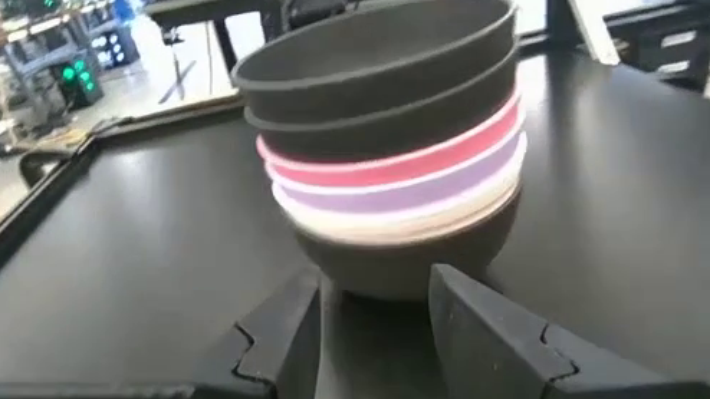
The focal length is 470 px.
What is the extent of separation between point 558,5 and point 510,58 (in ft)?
1.819

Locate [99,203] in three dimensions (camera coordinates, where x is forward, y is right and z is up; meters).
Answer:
(0.527, -0.298, -0.004)

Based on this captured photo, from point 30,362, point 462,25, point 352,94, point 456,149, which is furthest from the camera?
point 30,362

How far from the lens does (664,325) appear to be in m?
0.260

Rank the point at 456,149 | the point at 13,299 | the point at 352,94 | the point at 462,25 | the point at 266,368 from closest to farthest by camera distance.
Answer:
the point at 266,368
the point at 352,94
the point at 456,149
the point at 462,25
the point at 13,299

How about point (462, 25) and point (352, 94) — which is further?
point (462, 25)

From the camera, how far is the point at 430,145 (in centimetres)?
21.0

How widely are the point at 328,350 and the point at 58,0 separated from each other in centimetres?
483.8

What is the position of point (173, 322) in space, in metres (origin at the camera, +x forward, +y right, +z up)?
(0.332, -0.133, -0.090)

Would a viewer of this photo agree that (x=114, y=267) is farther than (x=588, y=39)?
No

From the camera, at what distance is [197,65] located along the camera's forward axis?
384.1 centimetres

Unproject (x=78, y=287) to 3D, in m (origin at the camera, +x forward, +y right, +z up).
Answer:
(0.389, -0.240, -0.077)

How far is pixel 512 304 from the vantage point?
8.4 cm

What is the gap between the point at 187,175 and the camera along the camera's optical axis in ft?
1.804

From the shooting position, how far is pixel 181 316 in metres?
0.335

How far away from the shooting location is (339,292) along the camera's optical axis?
1.078ft

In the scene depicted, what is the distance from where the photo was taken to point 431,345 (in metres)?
0.275

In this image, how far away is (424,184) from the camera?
0.721ft

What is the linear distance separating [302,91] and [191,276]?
236 millimetres

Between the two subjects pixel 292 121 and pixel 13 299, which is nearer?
pixel 292 121

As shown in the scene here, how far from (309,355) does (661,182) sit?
38.2 centimetres

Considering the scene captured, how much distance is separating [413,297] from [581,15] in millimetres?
553

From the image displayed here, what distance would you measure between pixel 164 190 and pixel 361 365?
13.99 inches
